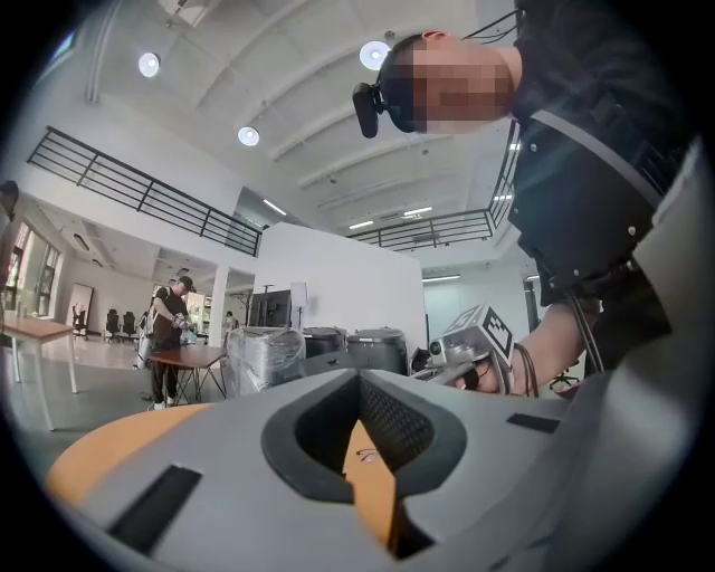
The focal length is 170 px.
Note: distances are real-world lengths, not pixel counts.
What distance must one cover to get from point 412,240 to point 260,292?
4844mm

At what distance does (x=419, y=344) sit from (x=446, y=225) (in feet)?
12.899

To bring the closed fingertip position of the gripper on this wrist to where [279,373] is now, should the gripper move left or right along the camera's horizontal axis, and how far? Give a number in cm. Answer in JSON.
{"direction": "left", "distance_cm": 73.3}

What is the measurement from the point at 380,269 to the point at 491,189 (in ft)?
20.472

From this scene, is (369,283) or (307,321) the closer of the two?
(369,283)

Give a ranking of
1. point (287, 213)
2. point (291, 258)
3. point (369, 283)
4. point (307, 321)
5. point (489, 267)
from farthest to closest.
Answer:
1. point (287, 213)
2. point (489, 267)
3. point (291, 258)
4. point (307, 321)
5. point (369, 283)

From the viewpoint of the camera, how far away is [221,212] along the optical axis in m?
4.069

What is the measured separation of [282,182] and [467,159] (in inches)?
281.90

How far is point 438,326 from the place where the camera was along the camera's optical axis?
5.238 metres

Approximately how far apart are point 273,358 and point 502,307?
20.875ft

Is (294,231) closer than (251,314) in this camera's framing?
No

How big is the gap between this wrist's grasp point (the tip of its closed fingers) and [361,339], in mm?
1869

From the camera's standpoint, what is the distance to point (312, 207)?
7.800 m

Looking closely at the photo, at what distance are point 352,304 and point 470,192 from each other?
254.94 inches

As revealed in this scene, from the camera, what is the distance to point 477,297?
4937mm

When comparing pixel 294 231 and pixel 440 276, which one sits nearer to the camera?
pixel 294 231

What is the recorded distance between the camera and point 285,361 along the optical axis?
4.752 ft

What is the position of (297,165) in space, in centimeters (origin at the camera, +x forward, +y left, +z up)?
(597.1, 250.2, 479.9)

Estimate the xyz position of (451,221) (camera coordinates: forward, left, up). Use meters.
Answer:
(4.670, -2.910, 1.849)

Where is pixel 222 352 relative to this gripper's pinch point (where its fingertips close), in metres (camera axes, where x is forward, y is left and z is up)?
(1.746, 1.875, -0.935)

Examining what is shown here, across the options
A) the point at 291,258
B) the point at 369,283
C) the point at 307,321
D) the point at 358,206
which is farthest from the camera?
the point at 358,206

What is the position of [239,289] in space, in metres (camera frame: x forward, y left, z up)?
(7.677, 6.136, -0.453)

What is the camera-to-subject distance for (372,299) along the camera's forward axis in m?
3.069

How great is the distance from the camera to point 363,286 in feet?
10.506

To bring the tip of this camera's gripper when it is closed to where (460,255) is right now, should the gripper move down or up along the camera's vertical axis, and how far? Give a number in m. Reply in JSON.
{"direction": "up", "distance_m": 0.758}

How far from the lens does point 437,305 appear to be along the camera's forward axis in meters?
5.447

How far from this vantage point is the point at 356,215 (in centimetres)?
876.5
